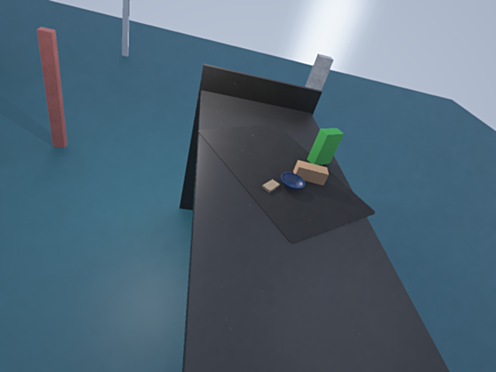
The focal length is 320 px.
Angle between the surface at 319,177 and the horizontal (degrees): 89°
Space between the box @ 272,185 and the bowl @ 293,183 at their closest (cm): 1.1 centimeters
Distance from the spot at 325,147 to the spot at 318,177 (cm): 13.6 centimeters
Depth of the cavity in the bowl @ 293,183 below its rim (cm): 2.0 centimeters
